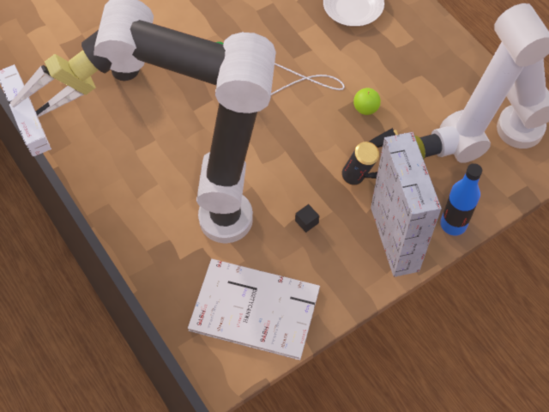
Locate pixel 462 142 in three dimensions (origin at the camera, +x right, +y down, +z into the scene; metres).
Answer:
(0.420, -0.142, 1.883)

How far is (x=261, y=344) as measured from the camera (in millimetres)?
1733

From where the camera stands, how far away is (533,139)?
1947 mm

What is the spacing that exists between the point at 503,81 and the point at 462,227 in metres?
0.329

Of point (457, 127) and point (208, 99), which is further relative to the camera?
point (208, 99)

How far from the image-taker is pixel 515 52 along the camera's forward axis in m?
1.624

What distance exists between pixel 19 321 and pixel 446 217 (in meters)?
1.486

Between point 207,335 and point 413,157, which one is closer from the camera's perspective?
point 413,157

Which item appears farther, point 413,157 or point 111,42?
point 413,157

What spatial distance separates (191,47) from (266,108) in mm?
624

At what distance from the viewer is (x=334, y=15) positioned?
2.153 m

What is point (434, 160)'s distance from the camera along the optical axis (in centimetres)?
196.2

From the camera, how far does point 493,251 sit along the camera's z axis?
2.776m

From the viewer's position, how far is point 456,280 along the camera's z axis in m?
2.728

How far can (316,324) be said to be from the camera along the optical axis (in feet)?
5.804

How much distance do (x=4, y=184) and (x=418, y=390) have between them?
1545 millimetres

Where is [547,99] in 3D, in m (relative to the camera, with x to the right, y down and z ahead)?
(0.599, -0.232, 1.853)
